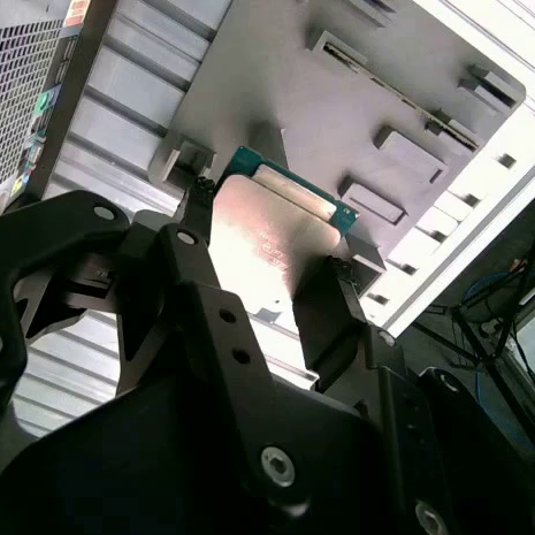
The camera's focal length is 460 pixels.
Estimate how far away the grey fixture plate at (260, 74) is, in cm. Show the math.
True span: about 21.5 cm
Opposite edges: (214, 40), (462, 167)
Apparent span = sqrt((462 - 214)^2 + (167 - 40)^2) = 279 px
Distance from the camera = focal length * true span / apparent span = 460 * 21.5 / 279 = 35.4 cm
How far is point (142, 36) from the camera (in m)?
0.324
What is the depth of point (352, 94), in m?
0.335
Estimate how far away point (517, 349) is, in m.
1.220
